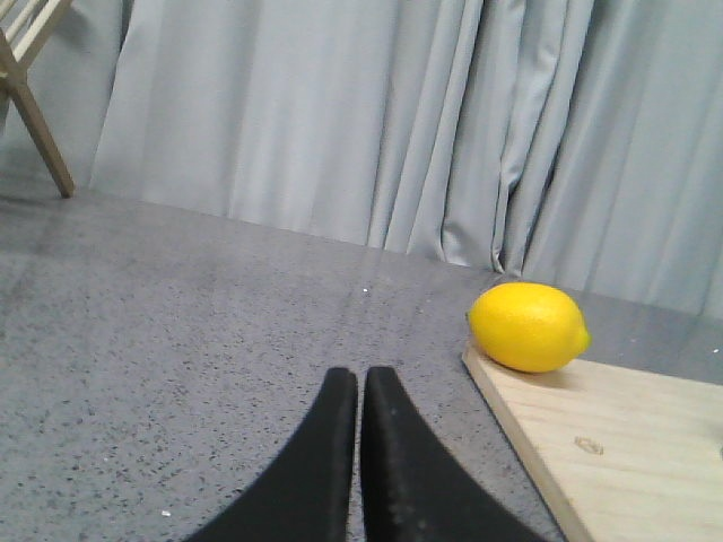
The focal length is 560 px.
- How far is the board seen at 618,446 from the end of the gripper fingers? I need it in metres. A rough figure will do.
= 0.30
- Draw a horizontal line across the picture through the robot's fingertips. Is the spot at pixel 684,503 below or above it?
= below
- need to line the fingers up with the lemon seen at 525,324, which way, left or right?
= right
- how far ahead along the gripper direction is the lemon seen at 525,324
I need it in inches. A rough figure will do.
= 10
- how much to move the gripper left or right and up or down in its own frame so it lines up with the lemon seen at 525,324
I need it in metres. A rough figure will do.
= 0.12 right, then 0.12 down
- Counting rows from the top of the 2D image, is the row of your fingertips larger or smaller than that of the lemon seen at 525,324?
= larger
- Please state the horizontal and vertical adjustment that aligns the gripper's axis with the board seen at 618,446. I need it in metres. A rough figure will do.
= 0.16 right, then 0.17 down
